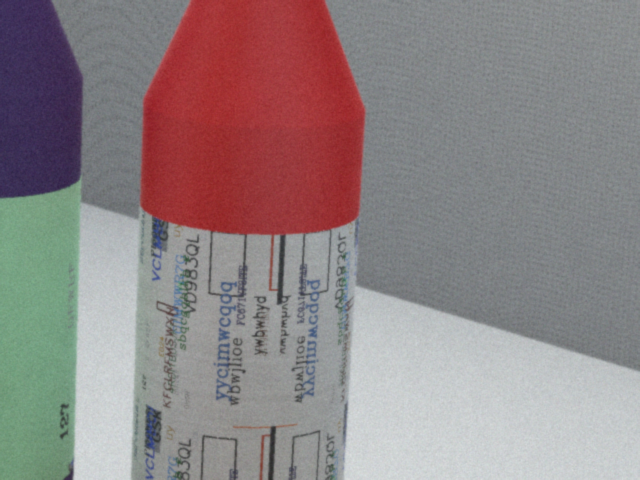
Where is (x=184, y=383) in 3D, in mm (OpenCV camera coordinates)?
(-46, 48, 699)

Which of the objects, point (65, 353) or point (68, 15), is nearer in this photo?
point (65, 353)

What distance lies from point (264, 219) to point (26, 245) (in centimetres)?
9.3

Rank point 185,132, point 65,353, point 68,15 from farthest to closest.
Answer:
point 68,15
point 65,353
point 185,132

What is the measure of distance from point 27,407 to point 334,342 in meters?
0.115

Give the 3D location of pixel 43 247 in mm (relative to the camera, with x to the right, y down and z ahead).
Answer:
(-97, 3, 724)

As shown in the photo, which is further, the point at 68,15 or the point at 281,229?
the point at 68,15

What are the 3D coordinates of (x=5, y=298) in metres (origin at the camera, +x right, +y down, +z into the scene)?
(-0.109, 0.020, 0.719)

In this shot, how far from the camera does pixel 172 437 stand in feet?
2.317

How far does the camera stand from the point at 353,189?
27.59 inches

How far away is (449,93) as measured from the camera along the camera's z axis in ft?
11.794

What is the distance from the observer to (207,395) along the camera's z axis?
27.42 inches

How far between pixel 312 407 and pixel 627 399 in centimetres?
261.9

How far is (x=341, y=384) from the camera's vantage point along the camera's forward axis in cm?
71.8

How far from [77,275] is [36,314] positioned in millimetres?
29

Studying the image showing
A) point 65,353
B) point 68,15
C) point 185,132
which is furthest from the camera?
point 68,15

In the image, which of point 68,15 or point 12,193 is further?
point 68,15

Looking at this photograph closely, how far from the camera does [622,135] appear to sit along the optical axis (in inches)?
132.38

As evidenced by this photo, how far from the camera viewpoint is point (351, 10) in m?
3.719

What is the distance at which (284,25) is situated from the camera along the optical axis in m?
0.678

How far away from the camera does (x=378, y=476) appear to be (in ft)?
9.490

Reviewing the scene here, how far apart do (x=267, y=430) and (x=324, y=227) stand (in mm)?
72

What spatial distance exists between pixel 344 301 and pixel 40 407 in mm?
119
